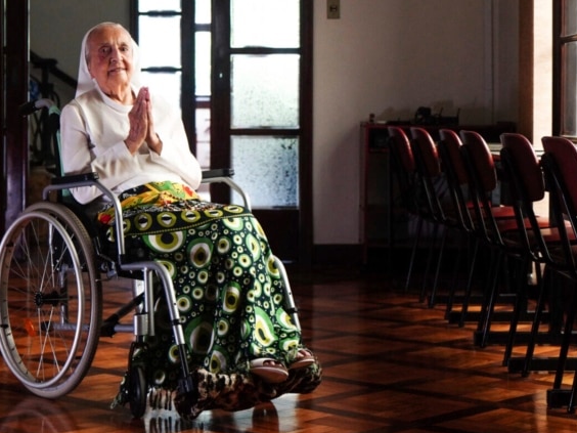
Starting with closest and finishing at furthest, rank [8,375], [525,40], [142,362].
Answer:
[142,362], [8,375], [525,40]

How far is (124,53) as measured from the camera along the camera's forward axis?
400 centimetres

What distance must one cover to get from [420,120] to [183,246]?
375 centimetres

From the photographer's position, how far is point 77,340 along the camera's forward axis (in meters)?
3.43

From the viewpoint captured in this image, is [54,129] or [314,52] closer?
[54,129]

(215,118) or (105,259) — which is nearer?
(105,259)

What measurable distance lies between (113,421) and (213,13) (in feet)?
13.7

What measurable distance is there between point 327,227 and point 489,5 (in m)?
1.64

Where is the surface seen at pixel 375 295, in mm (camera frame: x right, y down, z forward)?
(440, 397, 6099)

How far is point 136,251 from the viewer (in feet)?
11.3

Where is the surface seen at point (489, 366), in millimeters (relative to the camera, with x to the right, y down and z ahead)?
(702, 526, 4248)

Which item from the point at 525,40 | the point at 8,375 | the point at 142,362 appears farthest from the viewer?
the point at 525,40

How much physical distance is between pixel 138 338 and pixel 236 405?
0.34 metres

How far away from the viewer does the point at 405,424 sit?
134 inches

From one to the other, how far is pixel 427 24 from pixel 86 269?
14.1 feet

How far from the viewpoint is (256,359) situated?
327 cm

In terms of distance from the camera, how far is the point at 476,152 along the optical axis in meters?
4.50

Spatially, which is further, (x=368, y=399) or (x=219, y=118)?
(x=219, y=118)

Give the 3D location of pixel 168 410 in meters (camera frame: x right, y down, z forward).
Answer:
(-0.35, 0.57, 3.53)

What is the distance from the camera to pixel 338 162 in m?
7.32

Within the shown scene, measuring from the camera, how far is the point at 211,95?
7287 mm

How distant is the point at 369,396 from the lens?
148 inches

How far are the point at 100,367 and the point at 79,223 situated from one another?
2.87ft
